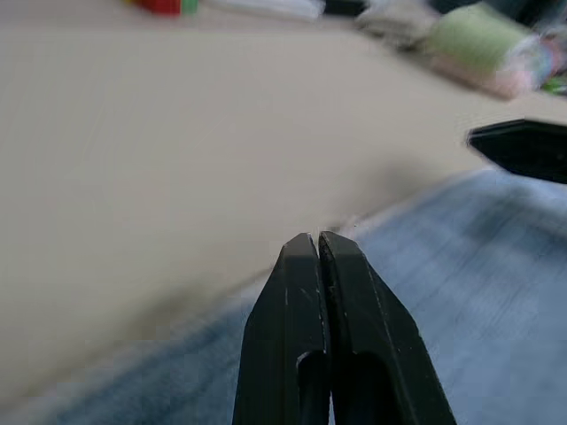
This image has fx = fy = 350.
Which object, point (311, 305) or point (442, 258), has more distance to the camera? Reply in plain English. Measured from the camera, the farther of point (311, 305) and point (442, 258) is point (442, 258).
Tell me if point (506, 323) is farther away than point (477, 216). no
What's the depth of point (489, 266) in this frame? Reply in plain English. Point (489, 266) lies at roughly 0.173 m from the camera.
